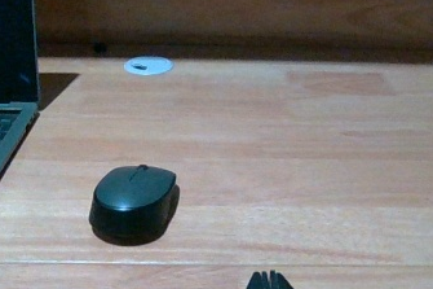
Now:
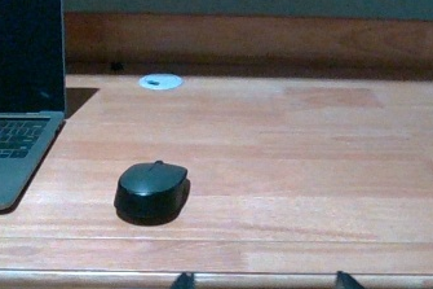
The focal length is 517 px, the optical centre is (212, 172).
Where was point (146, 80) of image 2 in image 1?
[132, 65]
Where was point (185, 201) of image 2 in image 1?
[173, 214]
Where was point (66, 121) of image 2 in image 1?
[40, 113]
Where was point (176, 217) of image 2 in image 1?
[162, 234]
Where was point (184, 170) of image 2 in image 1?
[172, 176]
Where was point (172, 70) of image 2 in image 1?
[161, 52]
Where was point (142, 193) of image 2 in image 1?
[122, 208]
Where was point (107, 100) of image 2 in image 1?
[88, 88]
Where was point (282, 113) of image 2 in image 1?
[284, 102]
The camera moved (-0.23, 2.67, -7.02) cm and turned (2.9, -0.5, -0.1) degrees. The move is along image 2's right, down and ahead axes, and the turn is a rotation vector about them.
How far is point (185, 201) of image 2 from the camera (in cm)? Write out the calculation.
Same point in image 1: (173, 214)
Lens distortion: small
Without the rotation = (173, 214) rotated by (-2.9, 0.5, 0.1) degrees = (177, 240)
Parallax in y = 240 − 201 = 39 px
Pixels from centre = 240 − 172 = 68 px
Depth = (focal length × move down − pixels from centre × move ahead) ÷ parallax = (517 × 2.67 − 68 × (-7.02)) ÷ 39 = (1380.39 − (-477.36)) ÷ 39 = 1857.75 ÷ 39 = 47.6 cm
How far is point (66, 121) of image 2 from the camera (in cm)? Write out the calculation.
Same point in image 1: (40, 113)
Lens distortion: small
Without the rotation = (40, 113) rotated by (-2.9, 0.5, 0.1) degrees = (46, 139)
Parallax in x = 46 − 66 = -20 px
Pixels from centre = 46 − 212 = -166 px
Depth = (focal length × move right − pixels from centre × move ahead) ÷ parallax = (517 × (-0.23) − (-166) × (-7.02)) ÷ (-20) = (-118.91 − 1165.32) ÷ (-20) = -1284.23 ÷ (-20) = 64.2 cm
